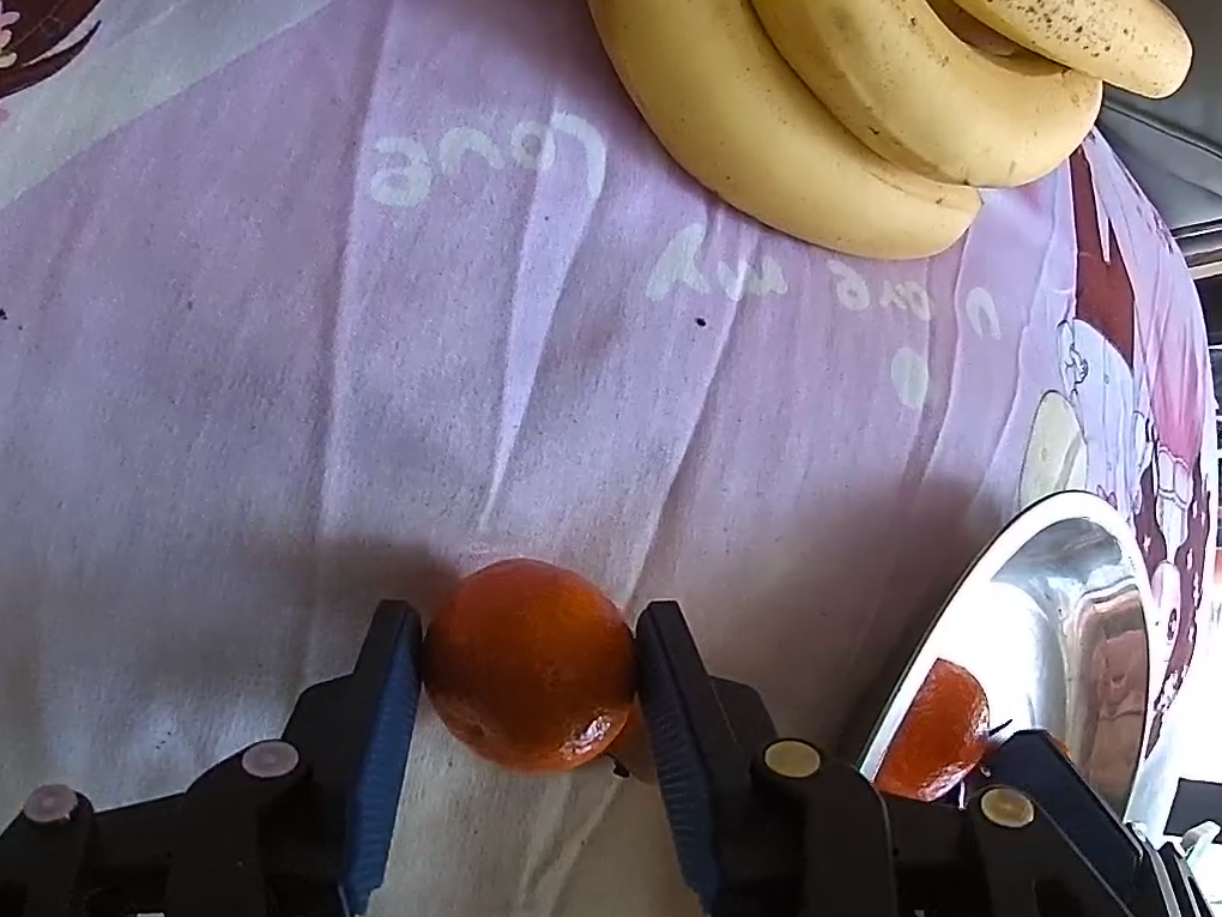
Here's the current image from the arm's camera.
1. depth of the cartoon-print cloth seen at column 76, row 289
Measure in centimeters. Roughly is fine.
The camera is 11 centimeters from the cartoon-print cloth seen at column 76, row 289.
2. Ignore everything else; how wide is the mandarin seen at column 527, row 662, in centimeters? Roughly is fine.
Close to 4 centimeters.
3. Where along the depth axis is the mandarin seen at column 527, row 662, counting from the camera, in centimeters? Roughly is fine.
Roughly 11 centimeters from the viewpoint.
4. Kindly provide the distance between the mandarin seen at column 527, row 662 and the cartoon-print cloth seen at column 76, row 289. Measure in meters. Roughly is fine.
Roughly 0.10 meters.
